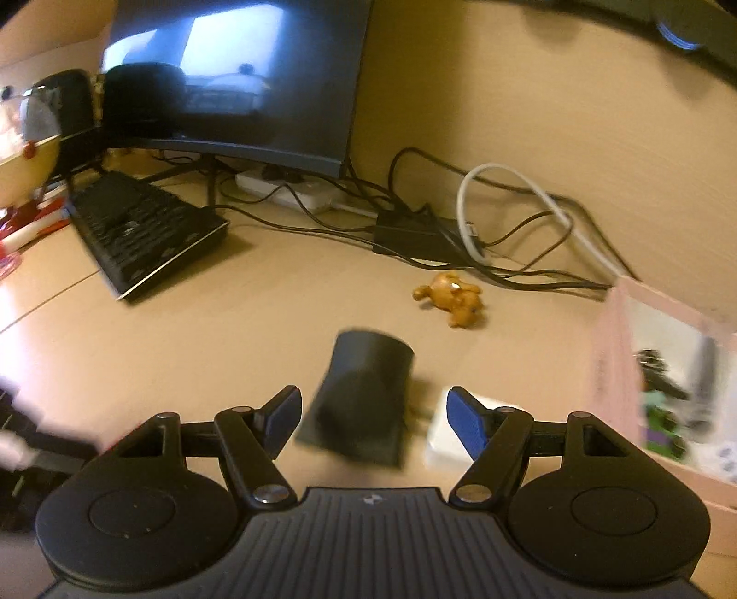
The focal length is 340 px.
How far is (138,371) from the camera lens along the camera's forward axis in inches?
7.86

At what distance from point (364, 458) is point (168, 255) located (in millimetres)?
255

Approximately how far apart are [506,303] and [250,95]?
341 mm

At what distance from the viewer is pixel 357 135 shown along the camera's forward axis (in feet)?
1.336

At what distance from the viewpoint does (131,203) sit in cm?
33.8

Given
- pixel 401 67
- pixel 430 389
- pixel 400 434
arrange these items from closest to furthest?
pixel 400 434, pixel 430 389, pixel 401 67

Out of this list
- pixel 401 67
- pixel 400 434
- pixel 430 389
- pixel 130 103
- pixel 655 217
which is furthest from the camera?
pixel 130 103

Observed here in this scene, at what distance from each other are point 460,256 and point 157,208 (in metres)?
0.339

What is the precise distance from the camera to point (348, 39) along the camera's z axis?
221 mm

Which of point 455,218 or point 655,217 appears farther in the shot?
point 455,218

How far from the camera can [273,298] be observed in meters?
0.280

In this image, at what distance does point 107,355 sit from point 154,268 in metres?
0.097

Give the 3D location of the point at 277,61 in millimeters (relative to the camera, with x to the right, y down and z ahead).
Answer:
(-94, -251, 263)

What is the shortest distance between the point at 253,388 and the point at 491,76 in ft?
1.205

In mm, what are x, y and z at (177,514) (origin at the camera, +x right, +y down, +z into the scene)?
(-34, 36, 46)

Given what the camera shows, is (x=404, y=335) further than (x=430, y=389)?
Yes

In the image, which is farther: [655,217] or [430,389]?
[655,217]

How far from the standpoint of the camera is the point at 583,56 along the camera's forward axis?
0.215 metres

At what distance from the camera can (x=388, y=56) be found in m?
0.327

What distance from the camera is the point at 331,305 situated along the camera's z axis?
0.279 metres

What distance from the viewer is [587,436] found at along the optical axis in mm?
74

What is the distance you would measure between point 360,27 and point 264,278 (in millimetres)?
242

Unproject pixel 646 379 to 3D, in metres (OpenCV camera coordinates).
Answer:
(0.214, 0.051, 0.201)
